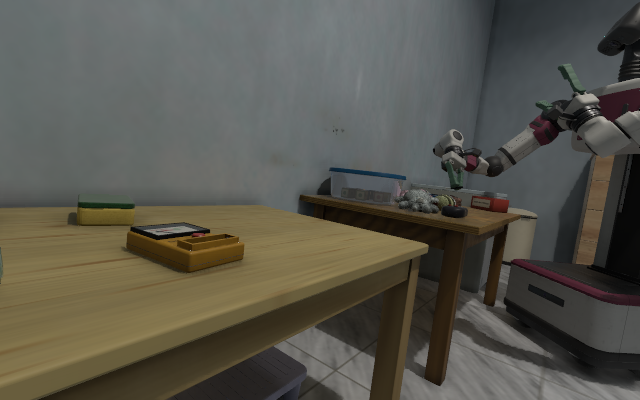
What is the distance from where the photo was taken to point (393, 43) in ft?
4.311

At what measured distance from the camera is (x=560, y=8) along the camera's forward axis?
2234mm

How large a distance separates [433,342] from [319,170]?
23.56 inches

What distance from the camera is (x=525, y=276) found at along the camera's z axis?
3.642 feet

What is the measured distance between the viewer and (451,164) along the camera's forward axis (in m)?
1.129

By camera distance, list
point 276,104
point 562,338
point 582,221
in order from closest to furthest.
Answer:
point 276,104
point 562,338
point 582,221

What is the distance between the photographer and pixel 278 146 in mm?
887

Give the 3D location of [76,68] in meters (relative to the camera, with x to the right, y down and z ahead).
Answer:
(-0.398, -0.215, 0.512)

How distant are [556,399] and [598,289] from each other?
13.40 inches

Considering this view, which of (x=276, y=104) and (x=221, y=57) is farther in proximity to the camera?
(x=276, y=104)

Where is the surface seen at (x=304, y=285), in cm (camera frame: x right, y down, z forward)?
(-1.5, 8.0, 29.5)

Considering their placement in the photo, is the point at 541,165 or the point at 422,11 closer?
the point at 422,11

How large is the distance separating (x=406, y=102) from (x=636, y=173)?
869 mm

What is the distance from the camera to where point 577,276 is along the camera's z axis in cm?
101.0

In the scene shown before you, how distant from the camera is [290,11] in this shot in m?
0.850

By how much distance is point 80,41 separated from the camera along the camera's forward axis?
0.511 m

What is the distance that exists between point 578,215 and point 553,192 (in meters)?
0.213

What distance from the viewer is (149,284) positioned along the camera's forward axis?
0.253 m

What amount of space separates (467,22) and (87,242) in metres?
2.393

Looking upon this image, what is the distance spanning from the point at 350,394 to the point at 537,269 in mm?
798

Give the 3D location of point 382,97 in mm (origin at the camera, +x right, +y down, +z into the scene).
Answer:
(261, -428, 1308)

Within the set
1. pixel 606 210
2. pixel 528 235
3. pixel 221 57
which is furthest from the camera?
pixel 528 235

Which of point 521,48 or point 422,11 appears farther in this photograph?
point 521,48
